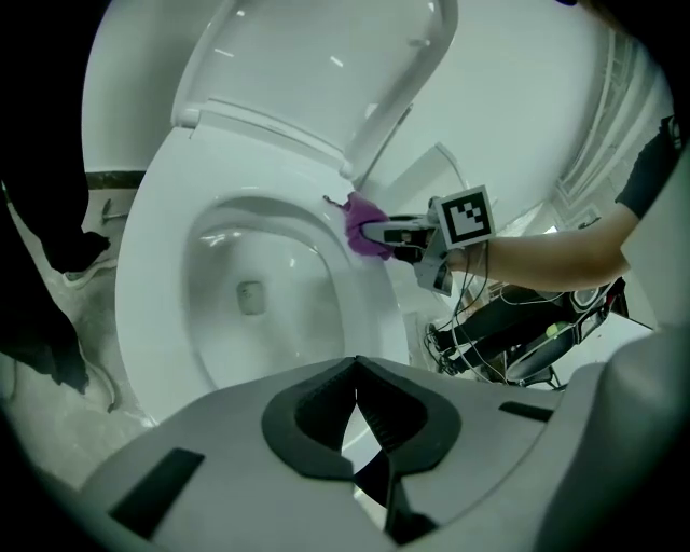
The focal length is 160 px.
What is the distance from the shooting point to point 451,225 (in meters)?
0.171

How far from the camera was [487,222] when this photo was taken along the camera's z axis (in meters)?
0.152

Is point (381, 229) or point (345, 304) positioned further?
point (345, 304)

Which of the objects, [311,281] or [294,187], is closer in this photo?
[294,187]

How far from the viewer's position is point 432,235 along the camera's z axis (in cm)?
18.9

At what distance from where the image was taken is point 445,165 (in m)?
0.479

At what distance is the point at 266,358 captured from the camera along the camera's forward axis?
348 millimetres

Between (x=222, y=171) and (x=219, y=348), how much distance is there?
0.356 metres

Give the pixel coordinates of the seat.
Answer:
(151, 248)

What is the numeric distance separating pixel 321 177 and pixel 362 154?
0.133 meters

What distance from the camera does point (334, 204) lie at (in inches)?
11.81

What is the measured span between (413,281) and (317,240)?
0.437 meters

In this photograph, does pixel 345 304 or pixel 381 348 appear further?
pixel 345 304

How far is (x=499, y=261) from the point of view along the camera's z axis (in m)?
0.198

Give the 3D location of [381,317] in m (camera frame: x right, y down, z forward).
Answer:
(0.049, 0.067, 0.251)

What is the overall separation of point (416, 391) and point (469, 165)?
1.447m

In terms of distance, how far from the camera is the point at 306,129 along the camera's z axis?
272mm

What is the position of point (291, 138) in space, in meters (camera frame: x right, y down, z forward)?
(-0.111, -0.259, 0.247)
